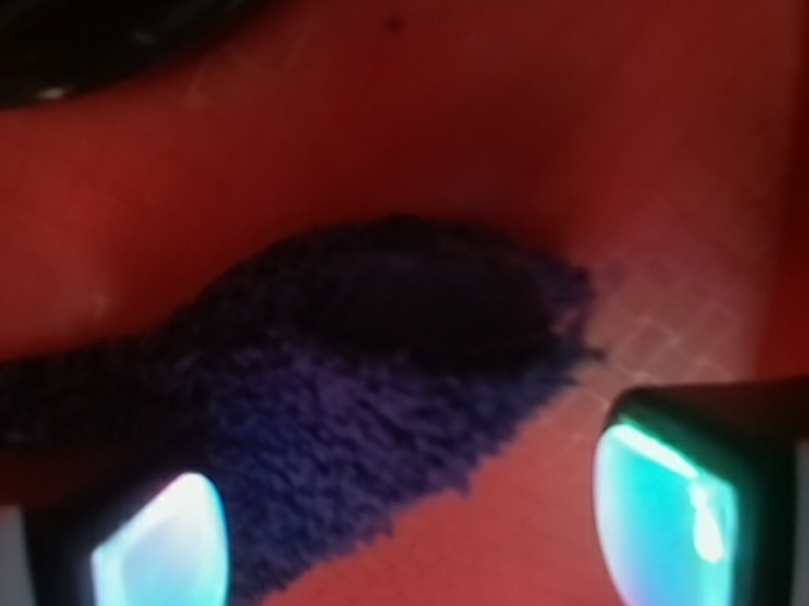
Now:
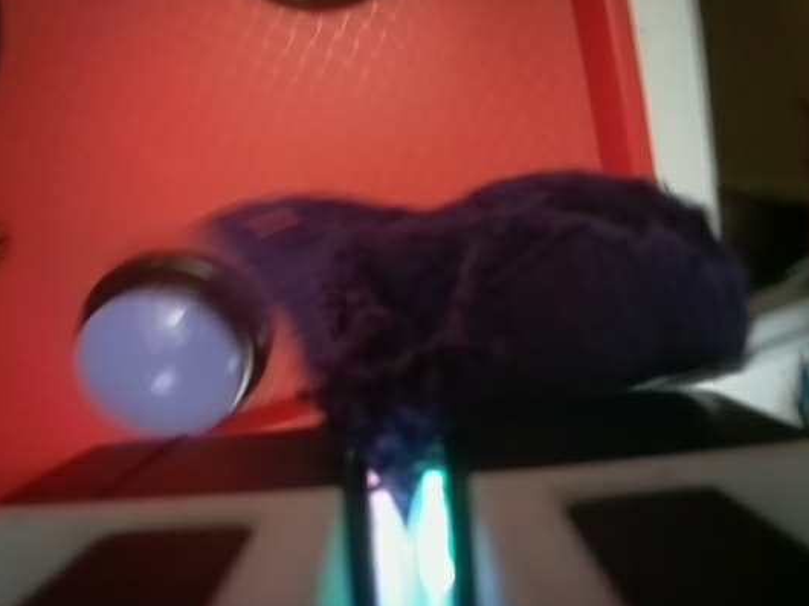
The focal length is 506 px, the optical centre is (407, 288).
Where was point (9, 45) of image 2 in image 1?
out of view
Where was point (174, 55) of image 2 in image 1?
out of view
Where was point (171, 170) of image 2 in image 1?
out of view
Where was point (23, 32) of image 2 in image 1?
out of view
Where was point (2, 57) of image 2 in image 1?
out of view
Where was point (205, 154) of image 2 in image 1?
out of view
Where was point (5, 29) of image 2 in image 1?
out of view
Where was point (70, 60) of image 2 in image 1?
out of view
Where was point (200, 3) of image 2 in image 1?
out of view
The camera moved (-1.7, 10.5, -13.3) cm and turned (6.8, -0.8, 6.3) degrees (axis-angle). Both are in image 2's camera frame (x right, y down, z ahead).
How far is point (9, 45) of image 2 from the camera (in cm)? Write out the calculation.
Same point in image 1: out of view, so can't triangulate
Depth ≈ 18.6 cm
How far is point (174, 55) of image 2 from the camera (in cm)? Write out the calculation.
Same point in image 1: out of view, so can't triangulate
Depth ≈ 19.4 cm
